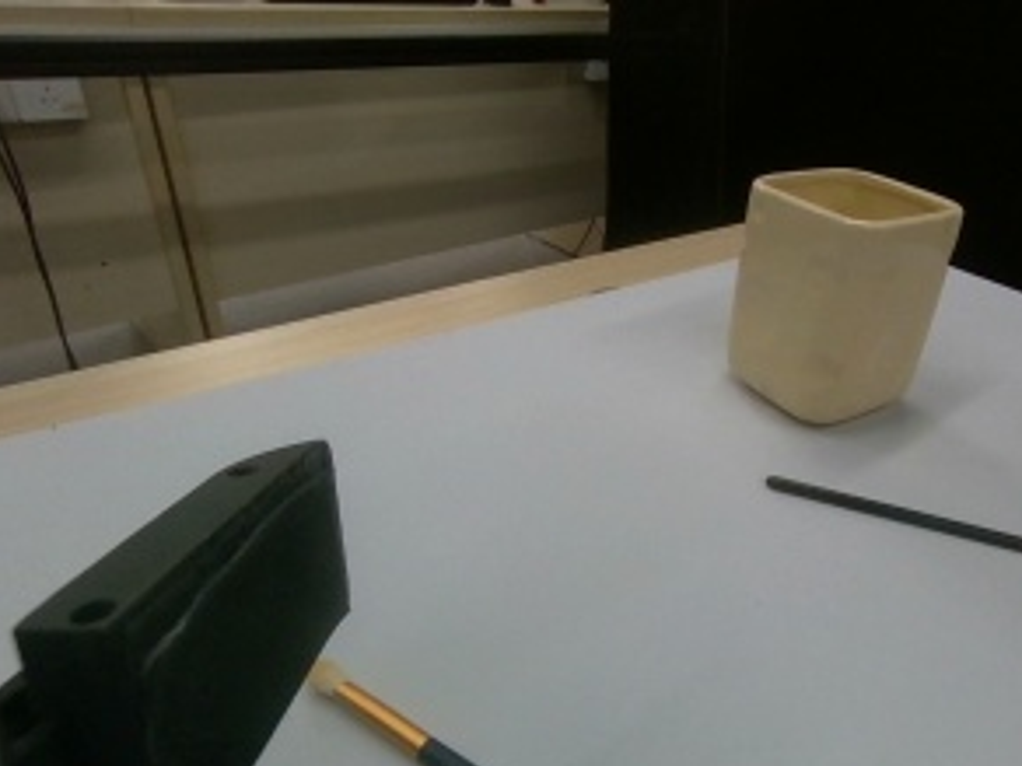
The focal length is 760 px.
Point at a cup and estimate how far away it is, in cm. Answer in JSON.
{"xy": [848, 232], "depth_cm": 33.3}
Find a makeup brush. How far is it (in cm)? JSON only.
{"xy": [411, 736], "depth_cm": 22.1}
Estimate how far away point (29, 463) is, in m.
0.321
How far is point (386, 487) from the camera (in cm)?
32.6
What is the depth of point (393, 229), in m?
1.589
